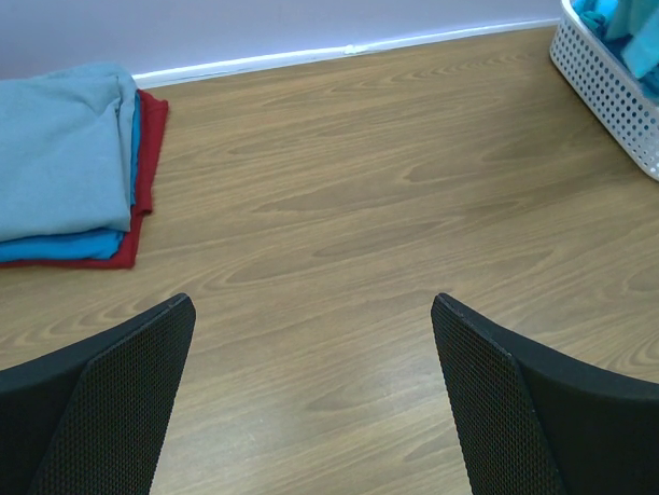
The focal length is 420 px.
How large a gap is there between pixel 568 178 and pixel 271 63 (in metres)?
0.432

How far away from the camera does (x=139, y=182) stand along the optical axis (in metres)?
0.468

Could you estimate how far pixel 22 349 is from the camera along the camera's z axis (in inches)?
15.08

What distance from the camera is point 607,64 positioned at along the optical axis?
535 millimetres

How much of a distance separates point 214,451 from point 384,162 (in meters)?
0.367

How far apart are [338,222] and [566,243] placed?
0.267 metres

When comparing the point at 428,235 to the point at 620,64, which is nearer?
the point at 428,235

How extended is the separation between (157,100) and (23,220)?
229 millimetres

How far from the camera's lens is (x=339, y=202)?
49.1cm

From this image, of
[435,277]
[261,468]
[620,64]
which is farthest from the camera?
[620,64]

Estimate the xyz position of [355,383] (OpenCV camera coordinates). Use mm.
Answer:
(24, 126, 390)

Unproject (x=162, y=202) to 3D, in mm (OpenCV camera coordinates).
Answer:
(-189, -51, 474)

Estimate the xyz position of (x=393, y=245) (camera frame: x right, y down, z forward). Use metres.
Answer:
(0.071, -0.002, 0.468)

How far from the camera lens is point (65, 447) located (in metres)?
0.077

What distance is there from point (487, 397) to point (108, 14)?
1.956 ft

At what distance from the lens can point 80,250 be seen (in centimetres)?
40.9

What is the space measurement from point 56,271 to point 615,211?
64.0 cm

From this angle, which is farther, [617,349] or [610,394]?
[617,349]

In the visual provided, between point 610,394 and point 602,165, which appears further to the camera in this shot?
point 602,165

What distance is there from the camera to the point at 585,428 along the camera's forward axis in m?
0.061

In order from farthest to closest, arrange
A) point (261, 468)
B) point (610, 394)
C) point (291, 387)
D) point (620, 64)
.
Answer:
point (620, 64)
point (291, 387)
point (261, 468)
point (610, 394)

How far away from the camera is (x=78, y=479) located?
8.2cm

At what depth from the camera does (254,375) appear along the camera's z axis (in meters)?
0.387
